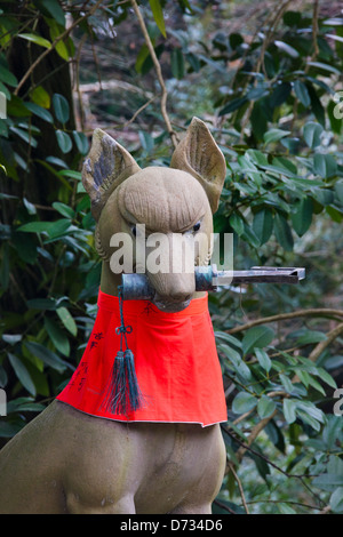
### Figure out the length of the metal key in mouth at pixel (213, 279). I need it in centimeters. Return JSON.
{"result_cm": 26.5}

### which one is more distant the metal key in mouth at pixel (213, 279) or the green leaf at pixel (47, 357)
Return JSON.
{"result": "green leaf"}

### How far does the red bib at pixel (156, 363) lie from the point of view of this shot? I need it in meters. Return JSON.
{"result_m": 1.572}

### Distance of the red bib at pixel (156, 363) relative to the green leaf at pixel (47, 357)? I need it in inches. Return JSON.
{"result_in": 21.8}

